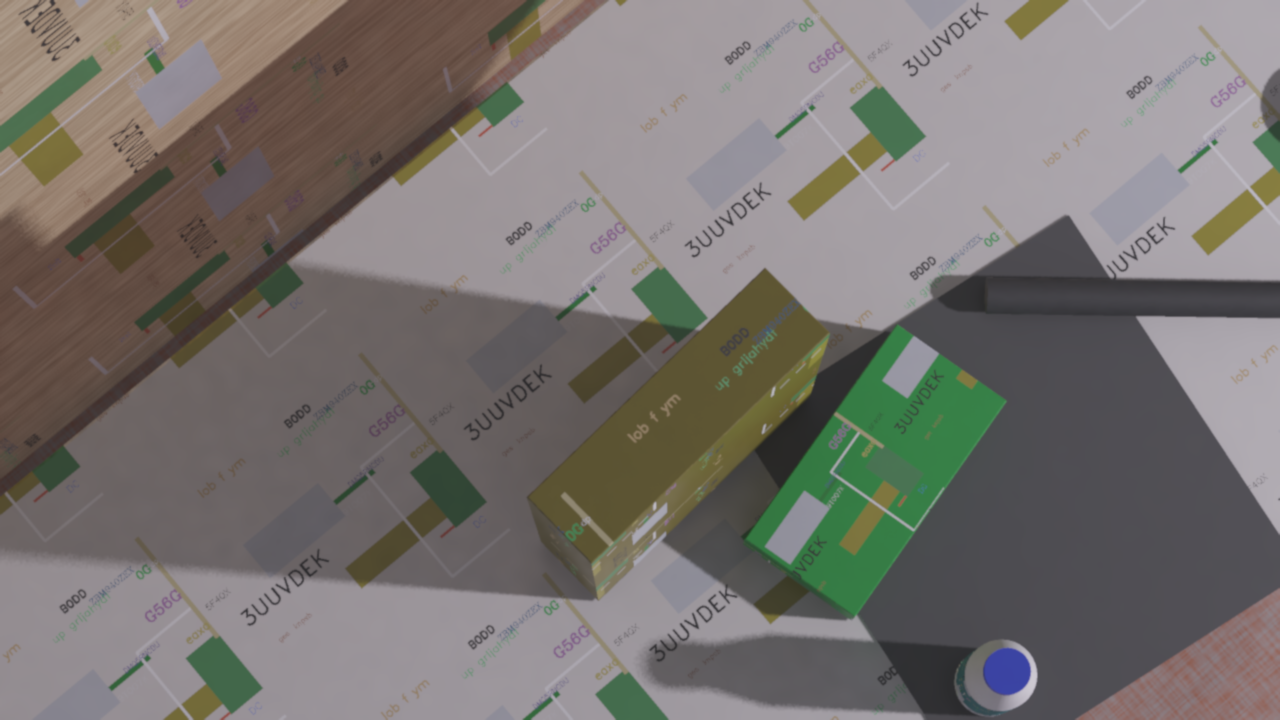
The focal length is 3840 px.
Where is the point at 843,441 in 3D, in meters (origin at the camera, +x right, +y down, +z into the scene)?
(0.137, 0.055, 2.584)

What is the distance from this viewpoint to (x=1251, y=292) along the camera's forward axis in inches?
102.82

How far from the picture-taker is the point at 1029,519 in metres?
2.617

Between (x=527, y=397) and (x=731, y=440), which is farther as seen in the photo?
(x=527, y=397)

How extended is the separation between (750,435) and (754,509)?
146 mm

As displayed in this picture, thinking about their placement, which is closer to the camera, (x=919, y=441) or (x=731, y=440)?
(x=731, y=440)

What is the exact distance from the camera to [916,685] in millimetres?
2602

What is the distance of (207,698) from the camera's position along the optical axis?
102.51 inches

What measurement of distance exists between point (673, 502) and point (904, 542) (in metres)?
0.219

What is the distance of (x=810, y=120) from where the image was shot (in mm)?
2656

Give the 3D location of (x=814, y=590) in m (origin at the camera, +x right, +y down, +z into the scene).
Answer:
(0.117, 0.155, 2.583)

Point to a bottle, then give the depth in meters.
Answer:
(995,678), 2.458 meters

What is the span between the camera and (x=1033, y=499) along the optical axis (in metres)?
2.618

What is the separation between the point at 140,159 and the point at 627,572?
472 millimetres

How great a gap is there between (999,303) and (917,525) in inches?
6.48

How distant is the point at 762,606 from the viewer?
2611 mm

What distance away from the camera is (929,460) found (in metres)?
2.582
